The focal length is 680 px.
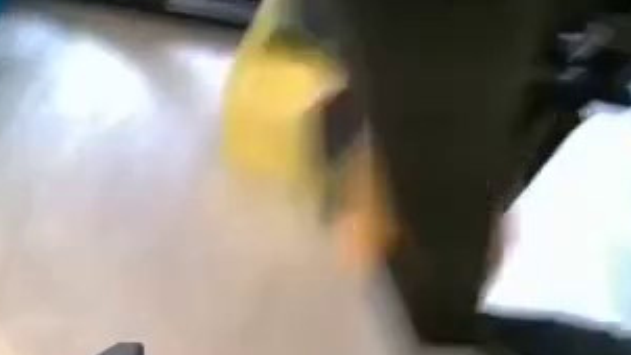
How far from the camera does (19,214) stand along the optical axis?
1.329ft

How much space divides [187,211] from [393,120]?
351 millimetres

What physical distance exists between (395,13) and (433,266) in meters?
0.044

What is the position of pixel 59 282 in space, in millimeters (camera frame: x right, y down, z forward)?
(-151, 61, 379)

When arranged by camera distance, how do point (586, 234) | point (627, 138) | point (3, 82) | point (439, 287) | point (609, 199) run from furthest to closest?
point (627, 138) → point (609, 199) → point (586, 234) → point (3, 82) → point (439, 287)

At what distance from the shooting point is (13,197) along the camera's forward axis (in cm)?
41.3

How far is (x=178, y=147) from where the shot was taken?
498 mm

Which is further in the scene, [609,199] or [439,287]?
[609,199]

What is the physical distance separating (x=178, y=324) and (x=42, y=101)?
211mm

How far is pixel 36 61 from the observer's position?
515mm

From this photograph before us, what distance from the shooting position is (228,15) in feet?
2.068

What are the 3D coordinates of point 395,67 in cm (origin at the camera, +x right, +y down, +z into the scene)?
(1.3, -1.8, 12.2)

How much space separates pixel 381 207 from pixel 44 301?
306 mm

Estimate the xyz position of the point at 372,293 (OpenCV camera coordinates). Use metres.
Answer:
(0.037, 0.078, 0.457)

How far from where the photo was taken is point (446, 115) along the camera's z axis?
4.70 inches

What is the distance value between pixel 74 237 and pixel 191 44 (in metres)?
0.246

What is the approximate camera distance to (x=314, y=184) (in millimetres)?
514

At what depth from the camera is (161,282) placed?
405 millimetres

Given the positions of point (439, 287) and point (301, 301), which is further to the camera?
point (301, 301)

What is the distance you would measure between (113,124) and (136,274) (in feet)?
0.458

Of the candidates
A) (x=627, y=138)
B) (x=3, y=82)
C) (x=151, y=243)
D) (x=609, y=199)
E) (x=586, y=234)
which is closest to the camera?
(x=151, y=243)

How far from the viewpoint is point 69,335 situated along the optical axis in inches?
14.05

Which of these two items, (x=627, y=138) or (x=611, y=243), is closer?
(x=611, y=243)
